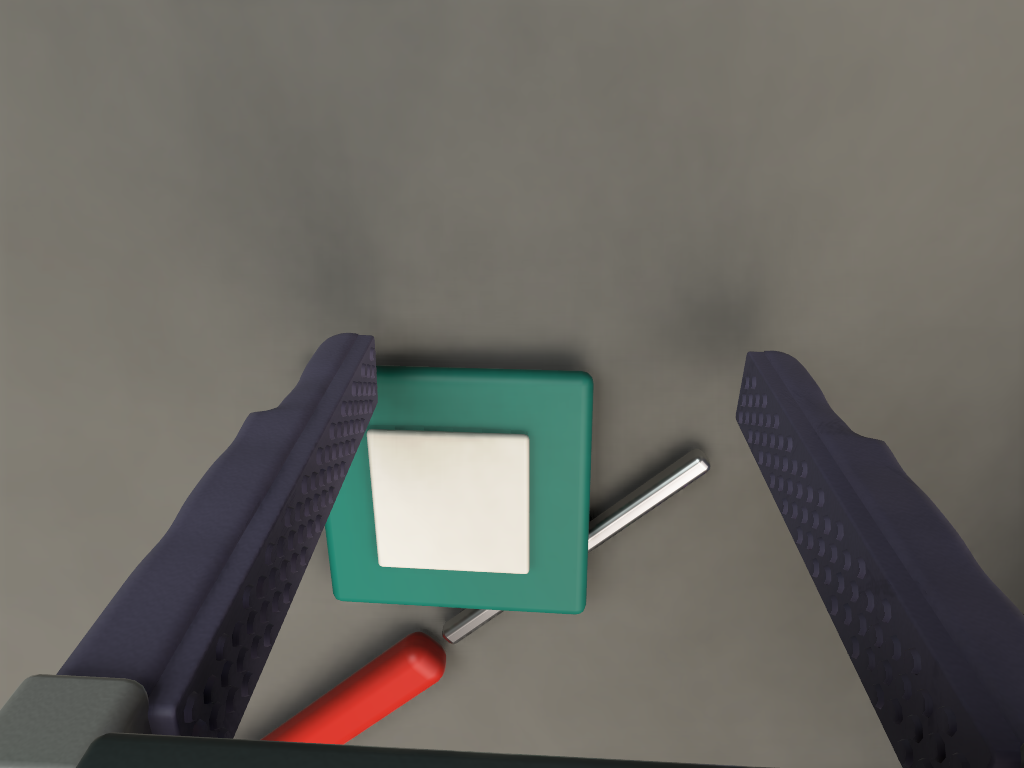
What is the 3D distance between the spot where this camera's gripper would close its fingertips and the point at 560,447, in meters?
0.023

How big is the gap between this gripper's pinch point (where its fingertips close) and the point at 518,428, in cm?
2.0

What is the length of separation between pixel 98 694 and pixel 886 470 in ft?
0.364

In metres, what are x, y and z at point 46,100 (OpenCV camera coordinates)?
(-0.100, -0.061, 0.162)

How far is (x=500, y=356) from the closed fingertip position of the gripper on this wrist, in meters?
0.022

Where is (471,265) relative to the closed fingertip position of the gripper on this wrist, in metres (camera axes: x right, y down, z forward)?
(-0.020, -0.026, 0.007)

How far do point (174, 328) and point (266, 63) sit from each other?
0.068 metres

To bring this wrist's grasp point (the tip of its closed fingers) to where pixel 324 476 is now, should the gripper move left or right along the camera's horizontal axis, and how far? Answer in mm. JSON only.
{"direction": "left", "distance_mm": 41}

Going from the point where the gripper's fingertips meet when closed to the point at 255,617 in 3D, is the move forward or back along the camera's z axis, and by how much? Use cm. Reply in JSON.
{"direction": "back", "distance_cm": 7.2}

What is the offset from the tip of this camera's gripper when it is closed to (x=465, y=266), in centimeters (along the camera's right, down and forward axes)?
(-2.1, -2.6, 0.7)

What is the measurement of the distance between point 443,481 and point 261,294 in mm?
63

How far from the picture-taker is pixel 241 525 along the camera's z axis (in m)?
0.102

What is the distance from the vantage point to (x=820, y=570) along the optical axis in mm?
116

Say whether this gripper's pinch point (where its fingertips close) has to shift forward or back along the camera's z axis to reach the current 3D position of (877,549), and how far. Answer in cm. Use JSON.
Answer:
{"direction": "back", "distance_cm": 6.6}

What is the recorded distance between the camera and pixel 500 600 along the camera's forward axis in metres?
0.202

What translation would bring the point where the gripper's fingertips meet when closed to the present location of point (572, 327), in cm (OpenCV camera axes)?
(0.4, -1.2, 1.3)

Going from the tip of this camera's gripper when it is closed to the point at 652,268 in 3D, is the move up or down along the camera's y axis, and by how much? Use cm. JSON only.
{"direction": "up", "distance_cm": 2.5}

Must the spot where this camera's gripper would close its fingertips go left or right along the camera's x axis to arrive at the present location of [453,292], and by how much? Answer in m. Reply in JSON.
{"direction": "left", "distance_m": 0.024}

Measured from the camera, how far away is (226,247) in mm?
175

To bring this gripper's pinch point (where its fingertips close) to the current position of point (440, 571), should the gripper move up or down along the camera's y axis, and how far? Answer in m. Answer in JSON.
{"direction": "down", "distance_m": 0.051}
